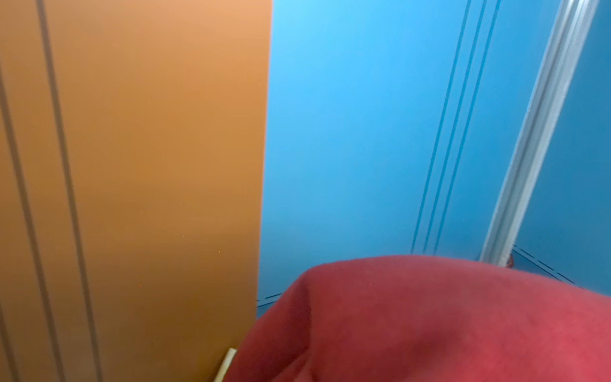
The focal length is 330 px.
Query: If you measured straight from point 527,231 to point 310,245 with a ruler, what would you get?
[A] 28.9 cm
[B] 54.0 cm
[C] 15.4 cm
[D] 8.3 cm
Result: [B] 54.0 cm
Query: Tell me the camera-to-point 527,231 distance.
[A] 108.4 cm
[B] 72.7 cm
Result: [B] 72.7 cm
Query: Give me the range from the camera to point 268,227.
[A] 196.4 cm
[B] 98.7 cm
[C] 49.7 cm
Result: [C] 49.7 cm
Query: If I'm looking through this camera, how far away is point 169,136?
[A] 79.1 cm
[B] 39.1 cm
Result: [B] 39.1 cm
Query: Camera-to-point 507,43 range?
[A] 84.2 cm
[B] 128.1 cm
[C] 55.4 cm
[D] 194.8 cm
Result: [C] 55.4 cm
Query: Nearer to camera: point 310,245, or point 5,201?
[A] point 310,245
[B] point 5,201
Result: [B] point 5,201
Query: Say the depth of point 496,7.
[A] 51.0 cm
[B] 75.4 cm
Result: [A] 51.0 cm
